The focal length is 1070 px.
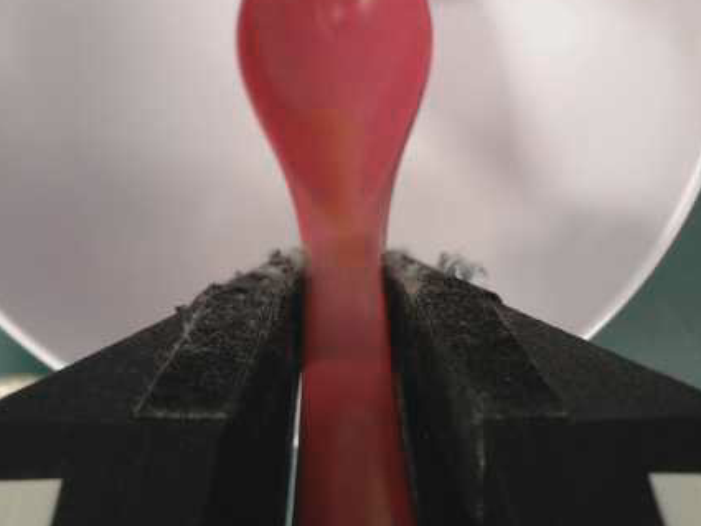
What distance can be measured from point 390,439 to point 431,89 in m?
0.12

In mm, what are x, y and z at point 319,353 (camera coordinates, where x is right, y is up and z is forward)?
(-4, -13, 152)

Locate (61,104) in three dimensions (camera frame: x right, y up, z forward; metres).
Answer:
(-0.064, 0.035, 0.235)

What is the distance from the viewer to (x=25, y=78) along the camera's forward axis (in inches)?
8.97

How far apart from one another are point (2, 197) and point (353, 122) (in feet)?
0.29

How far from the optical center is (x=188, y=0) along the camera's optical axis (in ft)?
0.81

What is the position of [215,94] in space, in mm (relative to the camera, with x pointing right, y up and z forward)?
(-32, 40, 252)

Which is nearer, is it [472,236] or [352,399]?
[352,399]

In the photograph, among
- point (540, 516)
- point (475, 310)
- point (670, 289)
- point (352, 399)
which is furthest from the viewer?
point (670, 289)

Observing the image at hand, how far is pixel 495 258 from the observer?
222mm

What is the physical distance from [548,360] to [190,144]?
162mm

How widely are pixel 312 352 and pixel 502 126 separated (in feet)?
0.33

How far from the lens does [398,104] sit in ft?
0.57

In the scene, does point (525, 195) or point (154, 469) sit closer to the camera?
point (154, 469)

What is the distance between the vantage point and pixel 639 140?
198 millimetres

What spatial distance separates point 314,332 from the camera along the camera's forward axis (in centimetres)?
15.4

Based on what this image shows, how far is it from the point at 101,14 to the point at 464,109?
0.277ft

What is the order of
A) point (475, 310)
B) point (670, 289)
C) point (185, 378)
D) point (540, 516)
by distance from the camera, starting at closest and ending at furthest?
1. point (540, 516)
2. point (185, 378)
3. point (475, 310)
4. point (670, 289)

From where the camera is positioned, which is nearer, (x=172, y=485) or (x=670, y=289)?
(x=172, y=485)

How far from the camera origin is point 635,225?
19.4 cm

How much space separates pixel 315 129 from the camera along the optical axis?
173mm

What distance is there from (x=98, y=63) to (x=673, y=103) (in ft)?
0.41

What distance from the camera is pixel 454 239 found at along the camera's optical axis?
0.761 ft
